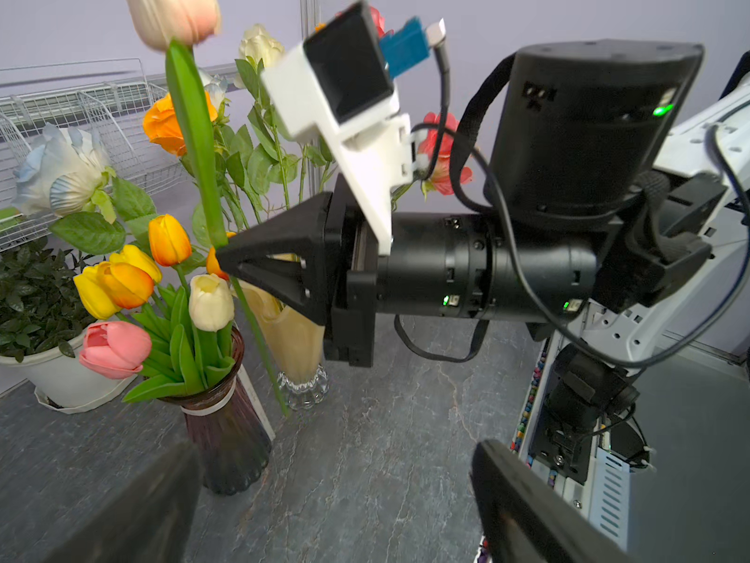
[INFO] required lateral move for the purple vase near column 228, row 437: left
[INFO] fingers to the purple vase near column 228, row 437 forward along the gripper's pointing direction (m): 0.19
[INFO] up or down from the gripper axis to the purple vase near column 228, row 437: down
